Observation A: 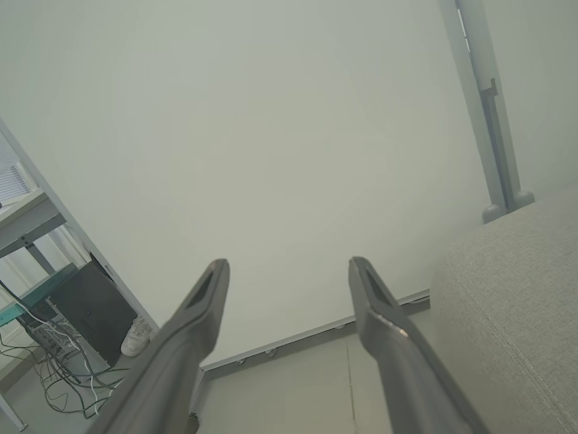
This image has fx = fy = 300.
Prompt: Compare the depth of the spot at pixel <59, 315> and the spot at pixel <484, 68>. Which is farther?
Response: spot at pixel <59, 315>

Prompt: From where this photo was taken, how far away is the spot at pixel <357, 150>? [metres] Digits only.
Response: 0.669

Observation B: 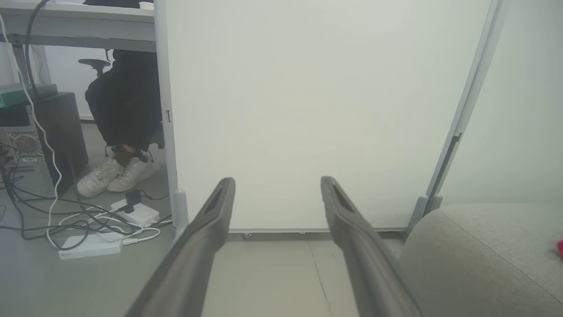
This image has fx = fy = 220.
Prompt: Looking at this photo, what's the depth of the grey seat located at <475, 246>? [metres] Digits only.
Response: 0.458

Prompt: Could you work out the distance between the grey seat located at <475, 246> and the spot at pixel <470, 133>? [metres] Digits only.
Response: 0.536

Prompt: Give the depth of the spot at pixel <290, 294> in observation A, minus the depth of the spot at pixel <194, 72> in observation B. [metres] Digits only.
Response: 0.210

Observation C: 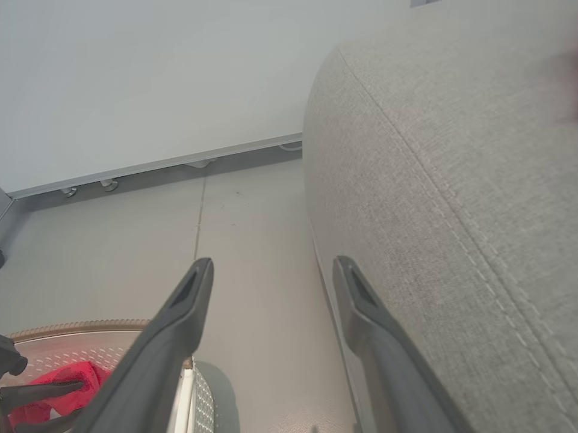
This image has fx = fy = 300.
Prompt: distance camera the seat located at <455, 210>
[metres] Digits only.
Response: 0.136

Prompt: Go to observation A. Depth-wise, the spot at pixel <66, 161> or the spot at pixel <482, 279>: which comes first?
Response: spot at pixel <482, 279>

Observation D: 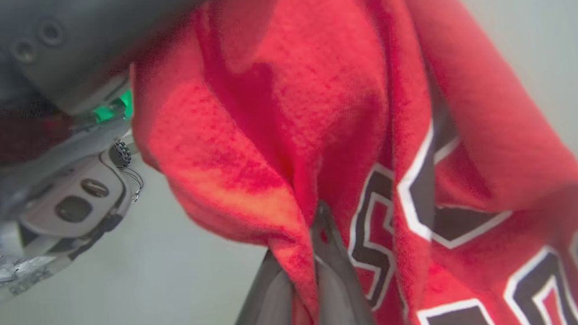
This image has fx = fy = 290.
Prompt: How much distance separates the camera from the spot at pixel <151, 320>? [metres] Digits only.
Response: 0.615

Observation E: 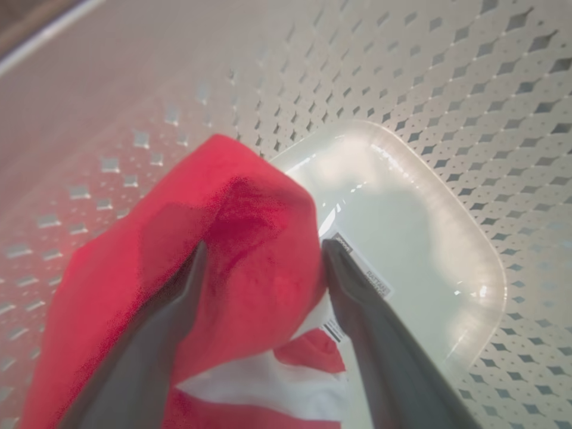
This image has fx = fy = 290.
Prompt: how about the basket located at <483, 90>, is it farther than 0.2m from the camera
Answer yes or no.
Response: no

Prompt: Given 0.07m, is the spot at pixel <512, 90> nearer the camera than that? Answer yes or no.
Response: no

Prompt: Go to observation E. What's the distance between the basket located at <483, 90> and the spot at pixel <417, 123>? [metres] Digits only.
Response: 0.038

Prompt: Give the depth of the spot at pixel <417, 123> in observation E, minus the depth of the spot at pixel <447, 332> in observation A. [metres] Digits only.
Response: -0.223

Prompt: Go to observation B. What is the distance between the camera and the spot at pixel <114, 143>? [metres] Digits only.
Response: 1.138

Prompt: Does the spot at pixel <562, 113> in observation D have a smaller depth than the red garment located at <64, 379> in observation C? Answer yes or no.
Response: no

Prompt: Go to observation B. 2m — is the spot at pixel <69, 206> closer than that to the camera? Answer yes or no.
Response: yes

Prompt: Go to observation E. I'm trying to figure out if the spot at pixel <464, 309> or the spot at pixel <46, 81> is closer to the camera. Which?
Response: spot at pixel <46, 81>

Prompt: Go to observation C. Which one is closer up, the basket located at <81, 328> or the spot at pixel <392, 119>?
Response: spot at pixel <392, 119>

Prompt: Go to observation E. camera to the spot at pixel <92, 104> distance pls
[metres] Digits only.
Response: 0.093

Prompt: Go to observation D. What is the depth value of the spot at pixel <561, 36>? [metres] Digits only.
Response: 0.467

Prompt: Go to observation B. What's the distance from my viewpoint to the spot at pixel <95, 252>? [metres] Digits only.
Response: 0.723

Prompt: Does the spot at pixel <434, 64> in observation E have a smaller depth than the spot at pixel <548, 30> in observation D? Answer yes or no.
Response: yes

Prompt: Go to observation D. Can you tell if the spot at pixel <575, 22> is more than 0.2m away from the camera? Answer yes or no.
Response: yes

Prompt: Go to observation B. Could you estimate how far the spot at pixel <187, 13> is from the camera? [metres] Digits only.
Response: 0.530

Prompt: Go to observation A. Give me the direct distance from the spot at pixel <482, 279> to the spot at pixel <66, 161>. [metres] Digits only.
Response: 0.877

